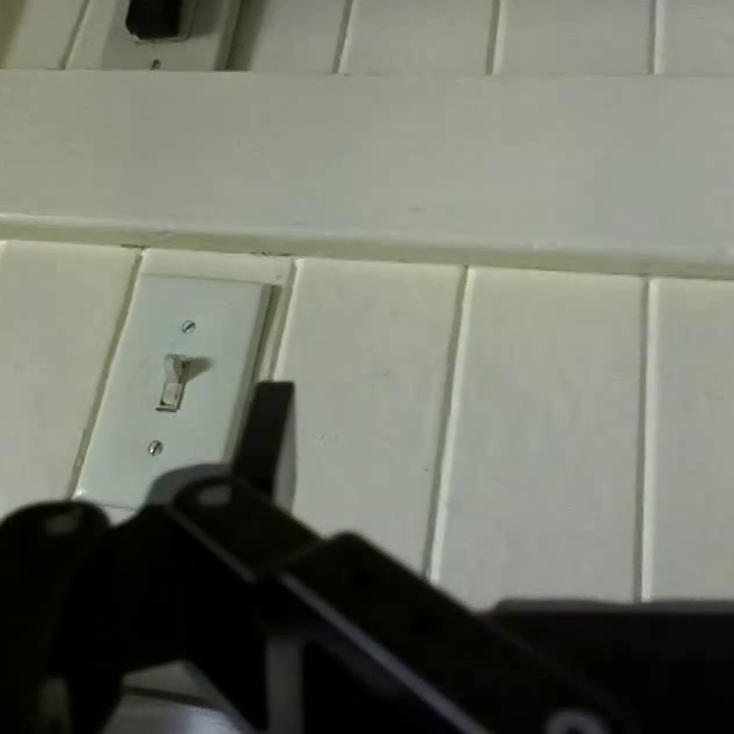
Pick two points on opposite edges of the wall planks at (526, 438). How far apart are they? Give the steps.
Physical size ≈ 8.1 cm
Opposite edges: (447, 434), (641, 446)
Apparent size = √((641 - 447)² + (446 - 434)²) = 194 px
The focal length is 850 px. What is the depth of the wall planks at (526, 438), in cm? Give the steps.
Depth = focal length · physical size / apparent size = 850 · 8.1 / 194 = 35.5 cm
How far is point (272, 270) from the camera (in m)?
0.417
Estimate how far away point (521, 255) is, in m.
0.390
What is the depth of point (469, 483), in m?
0.360
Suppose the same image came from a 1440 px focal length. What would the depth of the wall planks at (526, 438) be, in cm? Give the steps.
Depth = focal length · physical size / apparent size = 1440 · 8.1 / 194 = 60.1 cm
